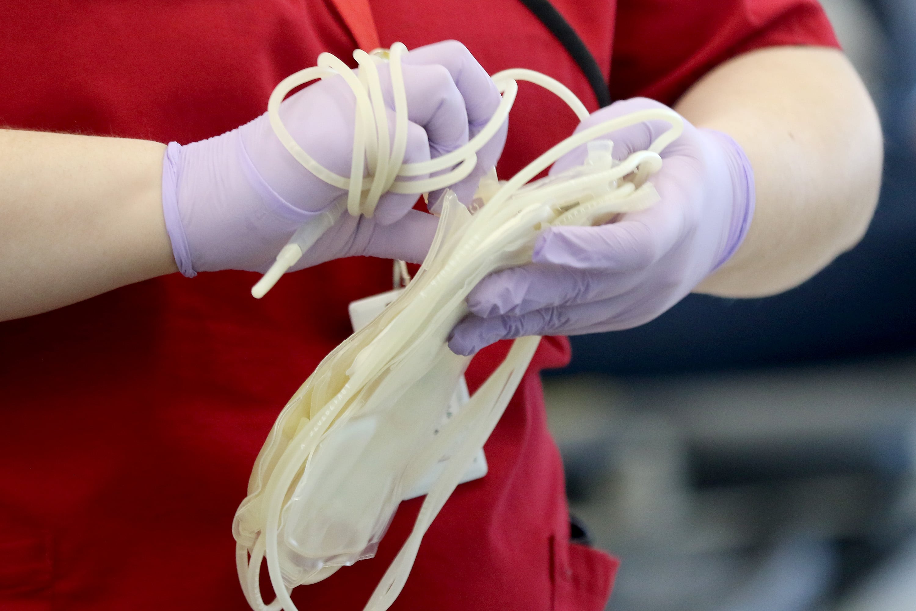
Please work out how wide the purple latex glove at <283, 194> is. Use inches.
3.3 in, roughly.
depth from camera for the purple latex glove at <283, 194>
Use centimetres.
Estimated at 42.4 cm.
